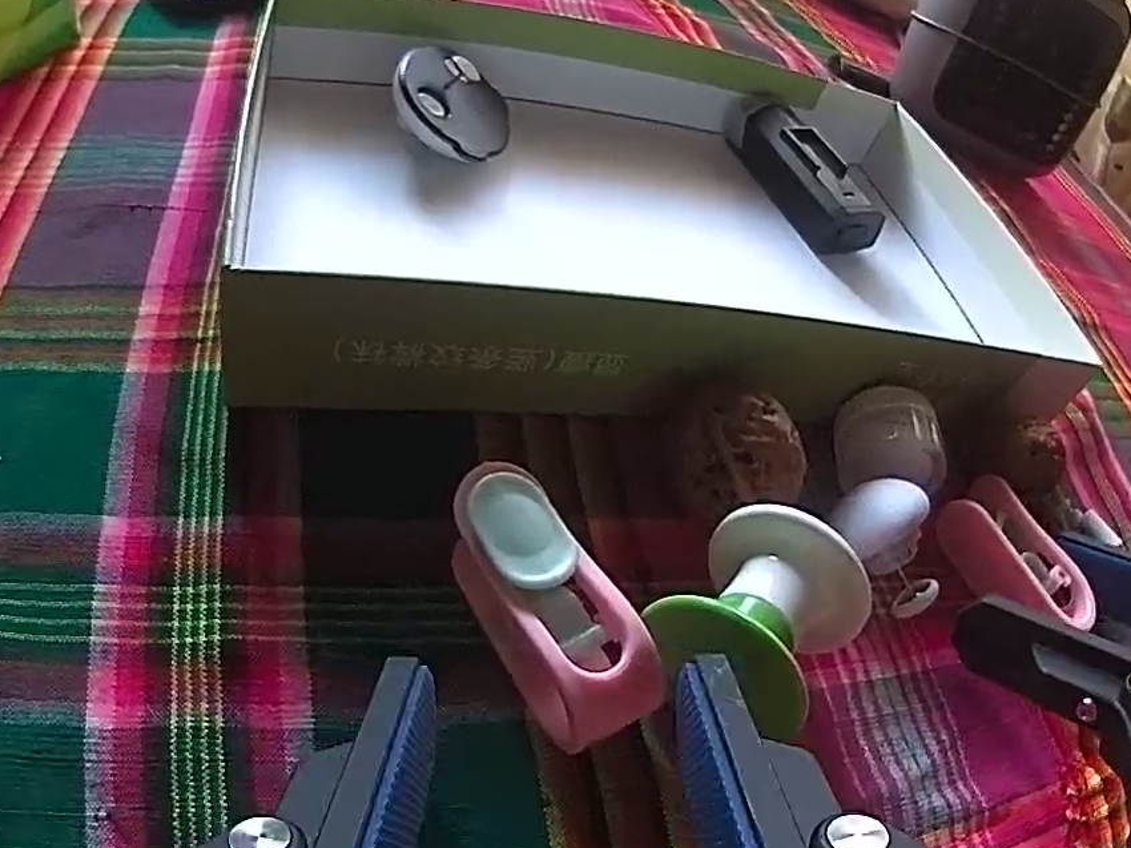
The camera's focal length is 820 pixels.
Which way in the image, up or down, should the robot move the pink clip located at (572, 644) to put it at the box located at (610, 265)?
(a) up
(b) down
(a) up
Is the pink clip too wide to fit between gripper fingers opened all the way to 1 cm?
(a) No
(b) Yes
(b) Yes
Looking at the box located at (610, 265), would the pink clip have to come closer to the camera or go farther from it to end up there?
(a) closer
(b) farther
(b) farther
